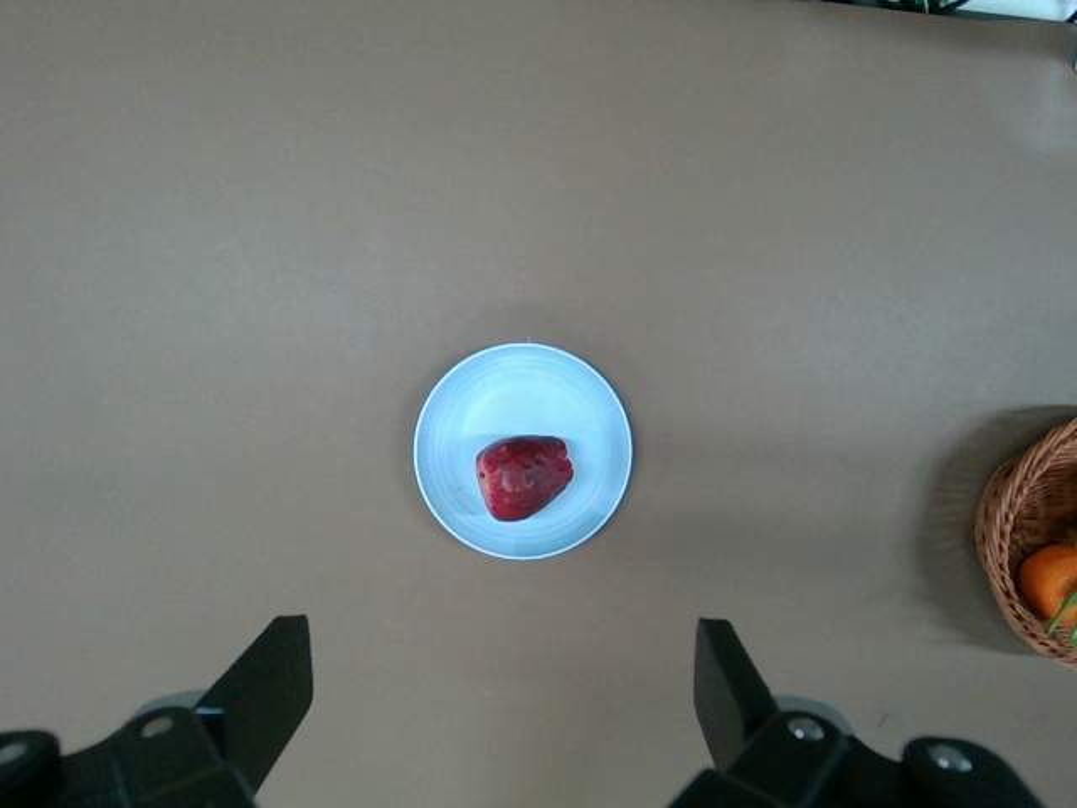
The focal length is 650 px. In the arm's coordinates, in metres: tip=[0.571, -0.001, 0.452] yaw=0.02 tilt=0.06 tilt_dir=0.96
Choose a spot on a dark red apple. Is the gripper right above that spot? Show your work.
Dark red apple: pixel (525, 470)
Spot straight below the gripper: (515, 468)
Gap right in the picture: about 0.009 m
Gap up in the picture: about -0.002 m
Picture right, in the arm's axes = (cos(yaw), sin(yaw)) = (cos(0.02), sin(0.02)) = (1.000, 0.020)
Picture up, in the arm's axes = (-sin(yaw), cos(yaw)) = (-0.020, 1.000)
Move = gap right * picture right + gap up * picture up = 0.009 * (1.000, 0.020) + (-0.002) * (-0.020, 1.000) = (0.009, -0.002) m
Target = tip + move = (0.571, -0.001) + (0.009, -0.002) = (0.580, -0.003) m
Length of the move = sqrt(0.009^2 + (-0.002)^2) = 0.009 m
Lined up (within 0.02 m)? 0.009 < 0.02, so yes
